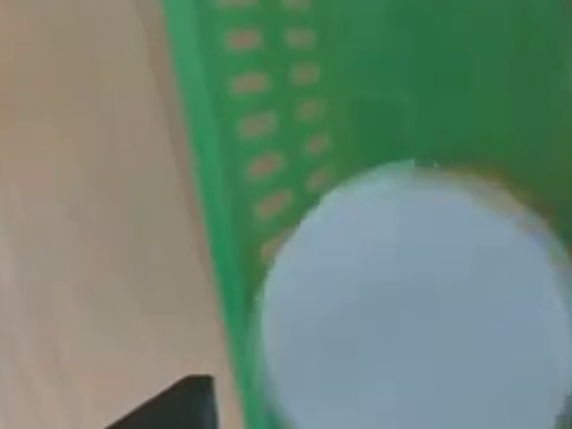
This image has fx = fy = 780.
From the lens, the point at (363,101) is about 17.0cm away.
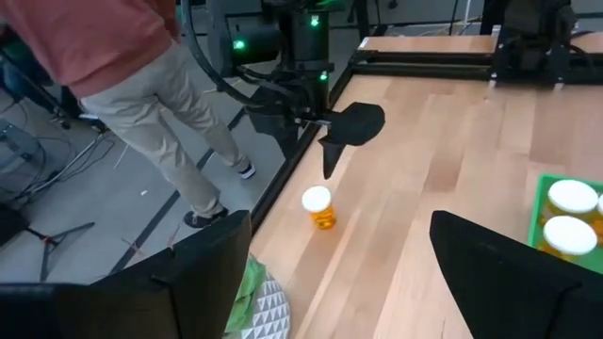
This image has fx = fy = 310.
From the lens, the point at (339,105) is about 70.6cm away.
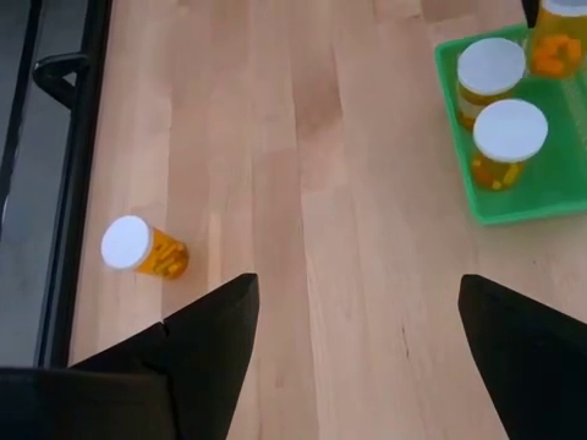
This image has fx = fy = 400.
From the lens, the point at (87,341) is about 38.1cm away.
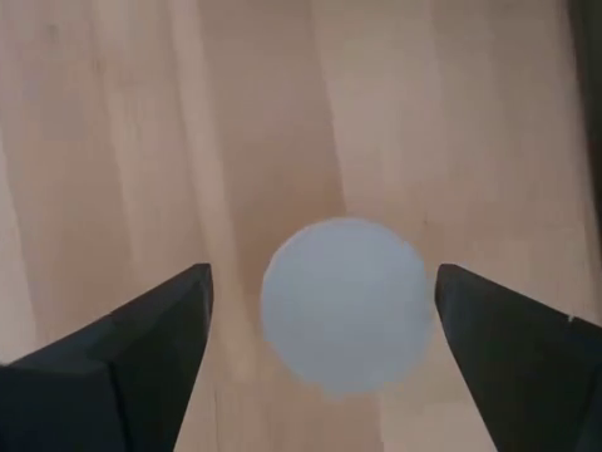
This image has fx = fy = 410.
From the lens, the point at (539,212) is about 16.7cm away.
